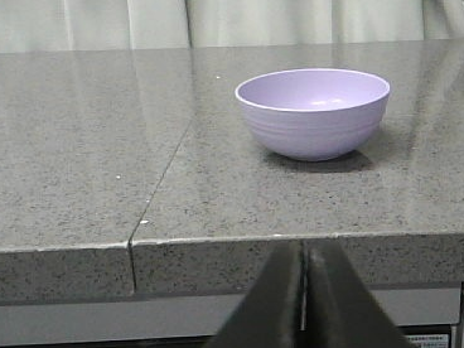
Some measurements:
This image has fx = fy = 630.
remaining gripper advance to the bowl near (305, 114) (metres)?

0.352 m

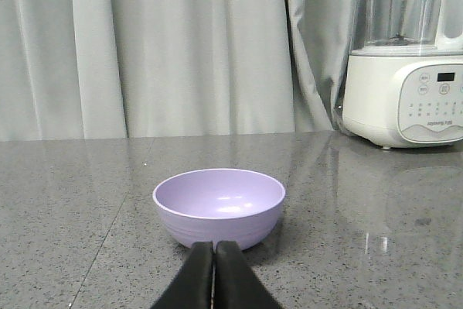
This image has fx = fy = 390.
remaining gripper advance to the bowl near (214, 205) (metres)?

0.298 m

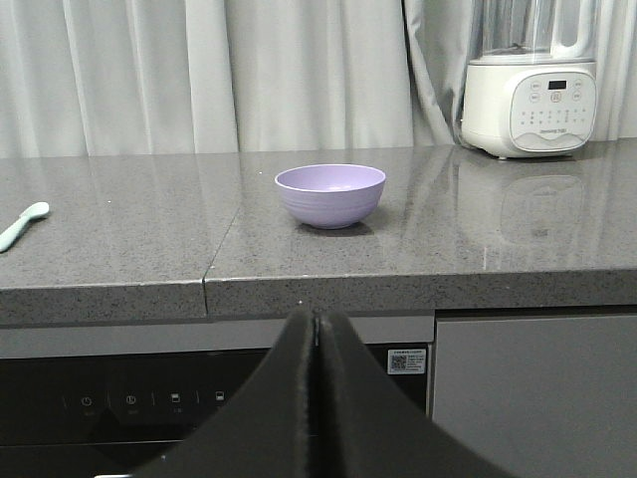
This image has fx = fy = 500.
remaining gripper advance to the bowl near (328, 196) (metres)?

0.412 m

